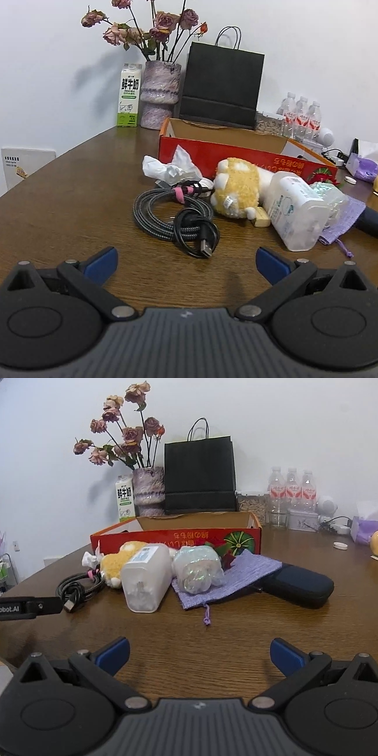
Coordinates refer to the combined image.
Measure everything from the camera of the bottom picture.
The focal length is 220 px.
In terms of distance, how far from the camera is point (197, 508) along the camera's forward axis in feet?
2.501

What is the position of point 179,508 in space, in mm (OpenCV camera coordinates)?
(-37, -216, 783)

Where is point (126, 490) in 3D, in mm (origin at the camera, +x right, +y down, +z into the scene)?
(-260, -320, 831)

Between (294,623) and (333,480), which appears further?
(333,480)

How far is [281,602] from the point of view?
0.842 feet

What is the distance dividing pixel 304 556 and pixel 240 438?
578mm

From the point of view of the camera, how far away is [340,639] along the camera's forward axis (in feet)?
0.574

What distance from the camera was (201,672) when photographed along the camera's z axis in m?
0.167

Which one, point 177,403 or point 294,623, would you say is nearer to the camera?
point 294,623

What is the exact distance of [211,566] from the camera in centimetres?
26.2

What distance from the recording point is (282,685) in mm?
60

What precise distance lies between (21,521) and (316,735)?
1769mm

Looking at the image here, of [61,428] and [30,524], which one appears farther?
[30,524]

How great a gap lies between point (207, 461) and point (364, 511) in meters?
0.555

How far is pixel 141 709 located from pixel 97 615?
241 mm

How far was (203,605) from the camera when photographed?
0.859 feet

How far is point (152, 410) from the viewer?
763 mm
